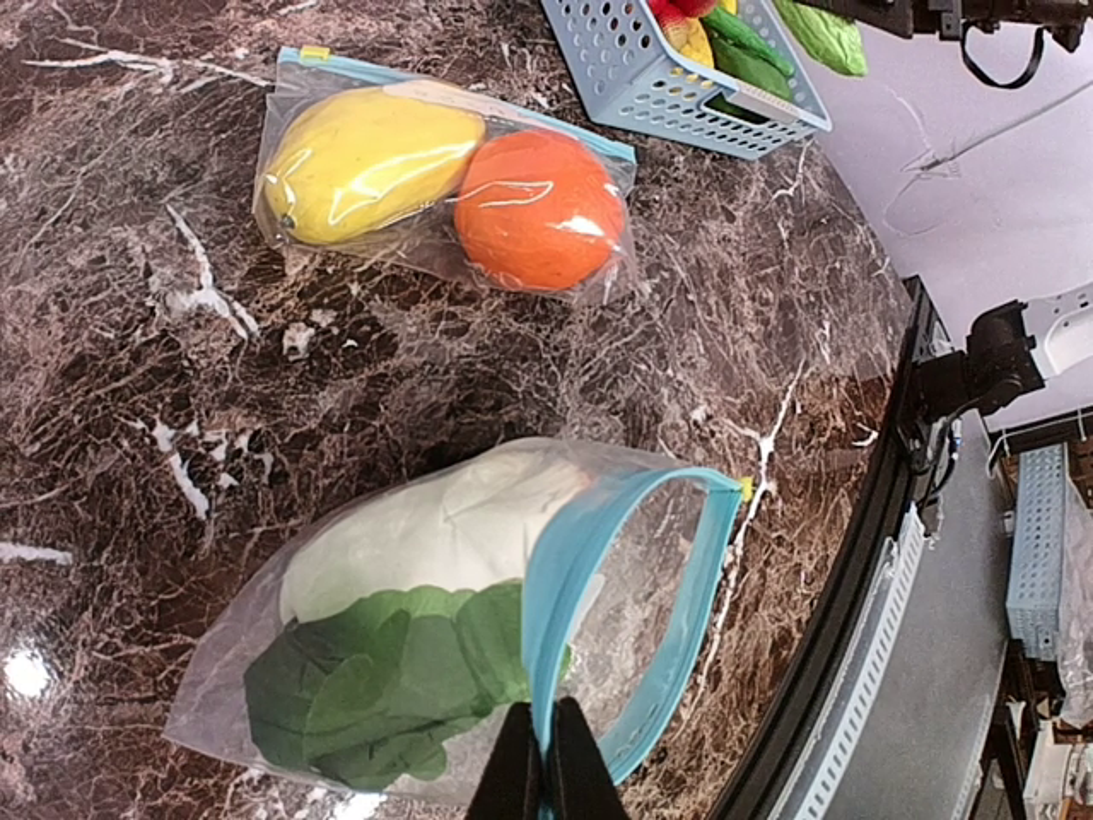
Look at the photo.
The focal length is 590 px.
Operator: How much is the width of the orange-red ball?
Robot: 72 mm
